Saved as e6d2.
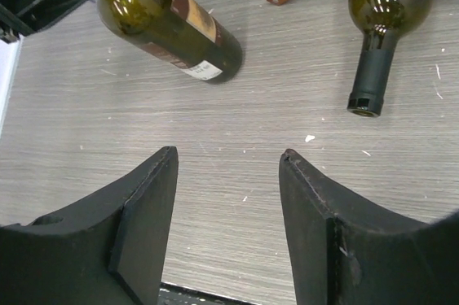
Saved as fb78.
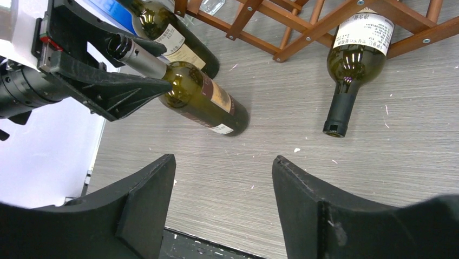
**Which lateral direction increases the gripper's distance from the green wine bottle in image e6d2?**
right

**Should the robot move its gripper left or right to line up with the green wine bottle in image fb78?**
right

